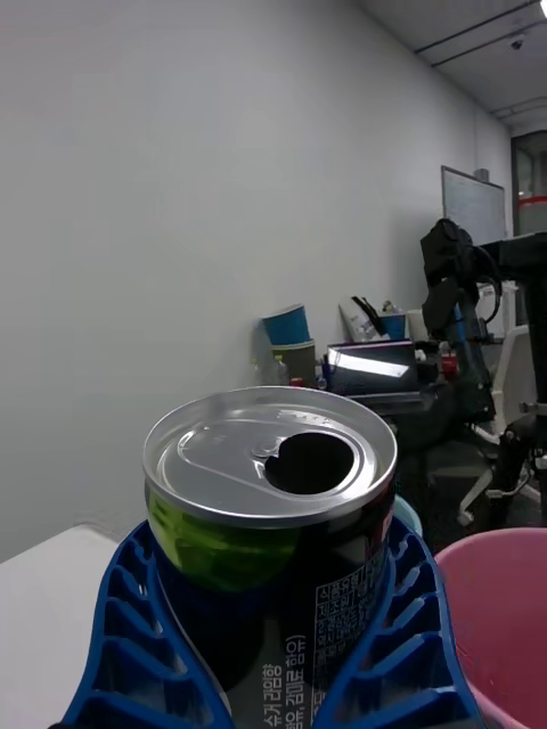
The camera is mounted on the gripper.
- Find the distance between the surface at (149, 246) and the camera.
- approx. 1.55 meters
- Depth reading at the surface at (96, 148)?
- approx. 1.38 meters
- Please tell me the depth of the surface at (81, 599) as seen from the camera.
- approx. 0.63 meters
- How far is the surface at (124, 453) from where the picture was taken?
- approx. 1.50 meters
